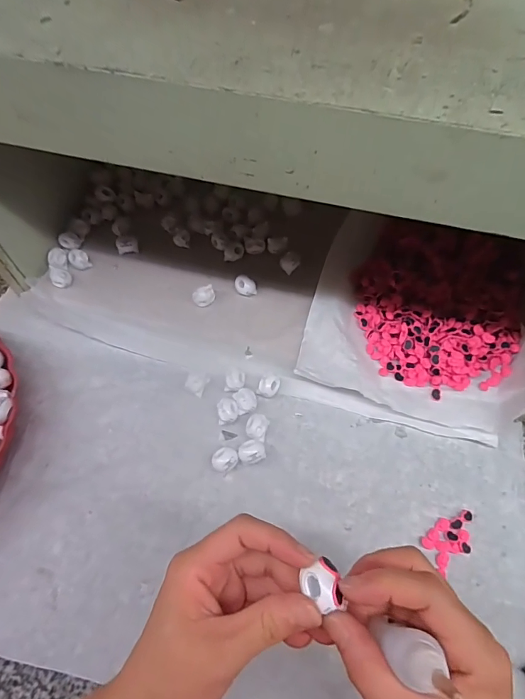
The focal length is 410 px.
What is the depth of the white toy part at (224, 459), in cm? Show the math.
Endpoints: (211, 459), (238, 459)
Actual span ≈ 2.6 cm
Span in the image = 238 − 211 = 27 px
Depth = focal length × actual span / span in the image = 410 × 2.6 / 27 = 39.5 cm
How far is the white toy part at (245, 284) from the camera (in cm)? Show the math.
Endpoints: (234, 285), (256, 285)
Actual span ≈ 2.6 cm
Span in the image = 256 − 234 = 22 px
Depth = focal length × actual span / span in the image = 410 × 2.6 / 22 = 48.5 cm
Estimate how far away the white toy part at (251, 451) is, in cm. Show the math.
Endpoints: (237, 452), (265, 452)
Actual span ≈ 2.7 cm
Span in the image = 265 − 237 = 28 px
Depth = focal length × actual span / span in the image = 410 × 2.7 / 28 = 39.5 cm
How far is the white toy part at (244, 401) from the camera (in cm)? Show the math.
Endpoints: (240, 388), (251, 412)
Actual span ≈ 2.7 cm
Span in the image = √((251 − 240)² + (412 − 388)²) = 26 px
Depth = focal length × actual span / span in the image = 410 × 2.7 / 26 = 42.6 cm
